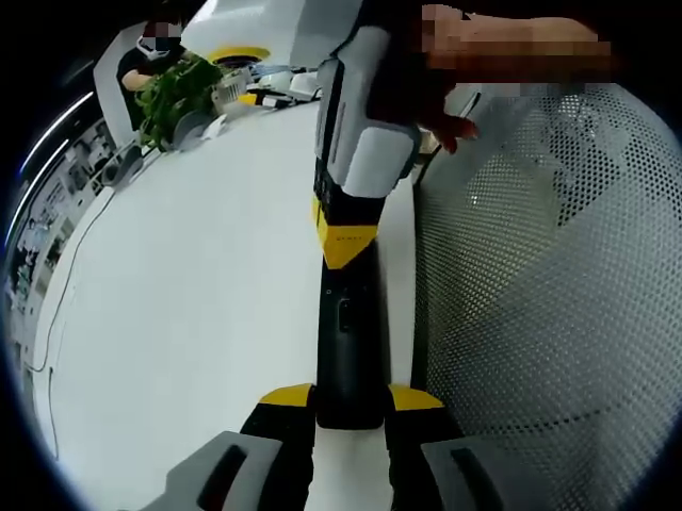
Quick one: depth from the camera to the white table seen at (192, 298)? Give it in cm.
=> 15.7 cm
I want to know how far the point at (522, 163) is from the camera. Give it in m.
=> 0.094 m
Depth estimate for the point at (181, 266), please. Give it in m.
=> 0.176 m
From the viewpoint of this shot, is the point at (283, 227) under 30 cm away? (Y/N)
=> Y
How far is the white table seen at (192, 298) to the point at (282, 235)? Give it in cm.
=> 9.9 cm
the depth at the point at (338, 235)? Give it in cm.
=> 11.4 cm
